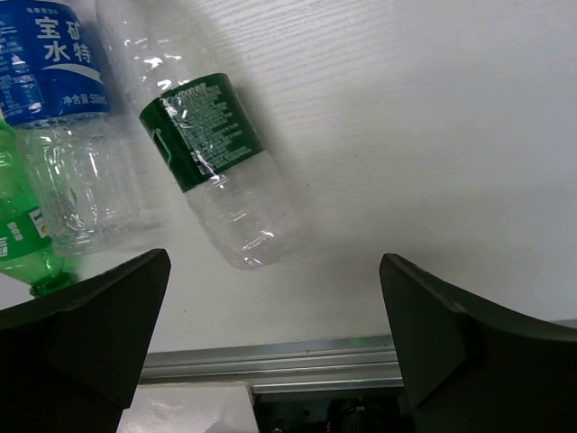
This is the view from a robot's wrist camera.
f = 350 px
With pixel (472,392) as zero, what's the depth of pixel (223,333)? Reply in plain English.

Pixel (223,333) is farther from the camera than pixel (472,392) by 9.7 inches.

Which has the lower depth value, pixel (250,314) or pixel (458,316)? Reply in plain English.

Weighing pixel (250,314) against pixel (458,316) for camera distance, the nearer is pixel (458,316).

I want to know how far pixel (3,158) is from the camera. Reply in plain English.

As far as I can tell, pixel (3,158) is 10.2 inches from the camera.

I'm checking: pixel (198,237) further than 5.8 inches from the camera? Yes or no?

Yes.

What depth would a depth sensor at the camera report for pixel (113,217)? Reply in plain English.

From where the picture was taken, pixel (113,217) is about 10.6 inches away.

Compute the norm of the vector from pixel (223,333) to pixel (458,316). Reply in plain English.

Taking depth into account, pixel (223,333) and pixel (458,316) are 10.7 inches apart.

